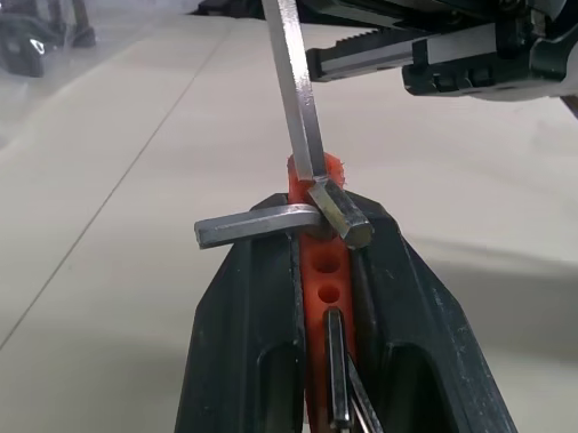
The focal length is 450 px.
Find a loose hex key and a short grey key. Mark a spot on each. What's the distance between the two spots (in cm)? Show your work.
Loose hex key: pixel (290, 88), depth ≈ 7.5 cm
Short grey key: pixel (243, 230), depth ≈ 7.2 cm
Gap across the image ≈ 2.4 cm
Depth gap = 7.5 - 7.2 = 0.3 cm
Straight-line distance = √(gap across the image² + depth gap²) = √(2.4² + 0.3²) = 2.4 cm
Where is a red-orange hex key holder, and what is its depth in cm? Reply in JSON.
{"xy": [314, 271], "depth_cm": 7.2}
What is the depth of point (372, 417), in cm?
6.1
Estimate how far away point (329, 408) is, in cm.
6.0
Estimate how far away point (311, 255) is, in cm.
7.4
